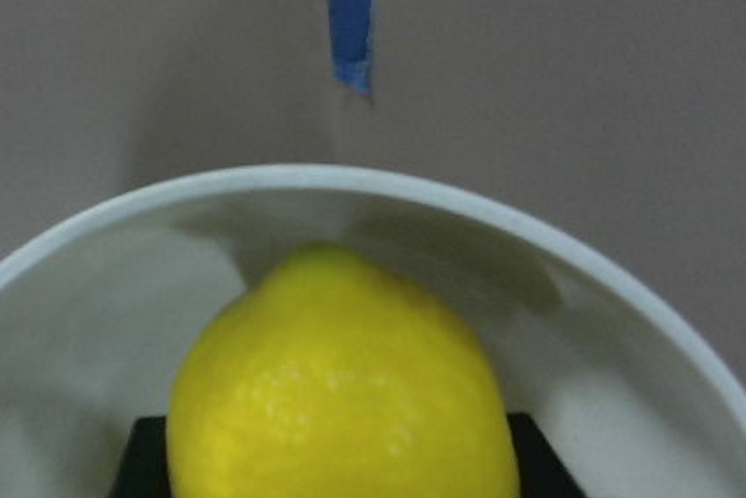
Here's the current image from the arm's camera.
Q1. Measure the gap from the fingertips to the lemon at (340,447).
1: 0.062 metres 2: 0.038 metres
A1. 2

